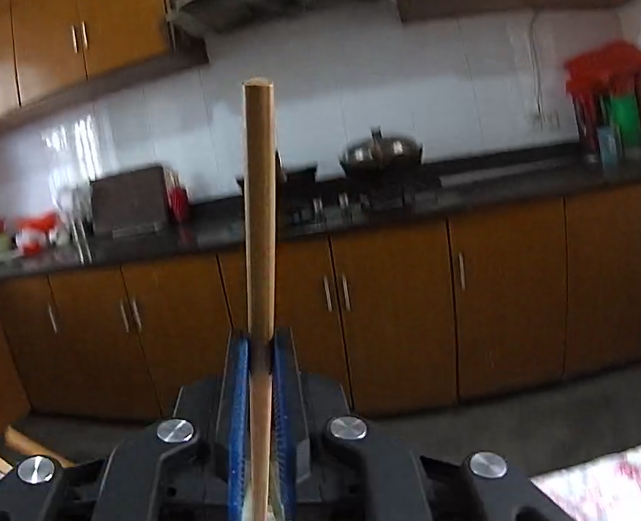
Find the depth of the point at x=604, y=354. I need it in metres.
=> about 1.42 m
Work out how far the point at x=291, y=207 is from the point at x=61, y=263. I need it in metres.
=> about 0.94 m
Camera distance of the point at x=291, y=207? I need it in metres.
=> about 1.63 m
